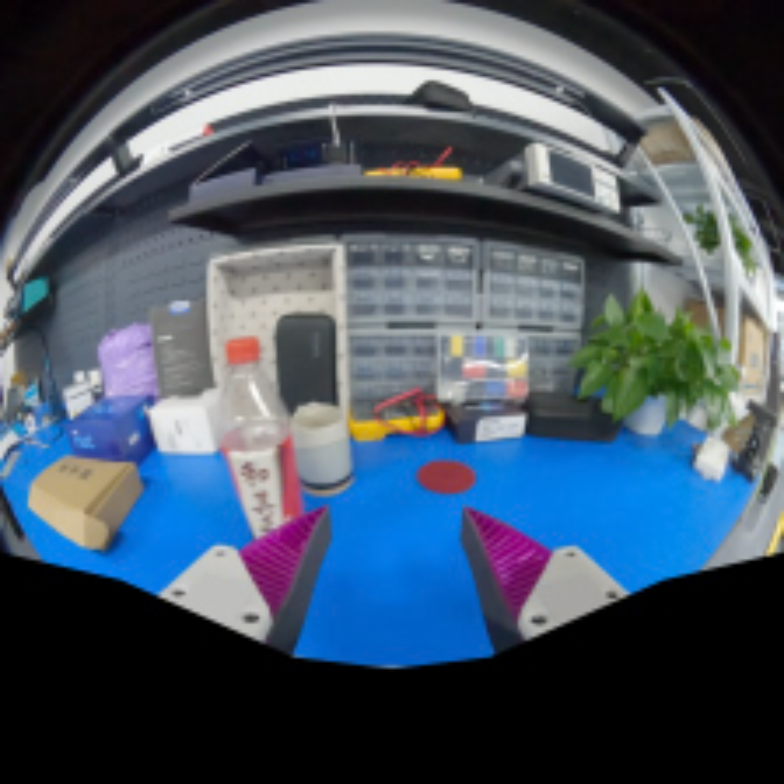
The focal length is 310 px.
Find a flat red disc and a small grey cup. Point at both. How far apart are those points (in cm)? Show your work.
Flat red disc: pixel (446, 477), depth ≈ 43.6 cm
Small grey cup: pixel (323, 446), depth ≈ 37.5 cm
Difference across the image ≈ 17.6 cm
Depth difference = 43.6 - 37.5 = 6.1 cm
Straight-line distance = √(difference across the image² + depth difference²) = √(17.6² + 6.1²) = 18.6 cm
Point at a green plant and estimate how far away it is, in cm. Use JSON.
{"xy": [652, 362], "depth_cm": 39.8}
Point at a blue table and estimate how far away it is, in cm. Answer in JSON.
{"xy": [404, 544], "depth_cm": 31.2}
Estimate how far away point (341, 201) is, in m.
0.475
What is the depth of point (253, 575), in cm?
8.0
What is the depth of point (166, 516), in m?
0.308
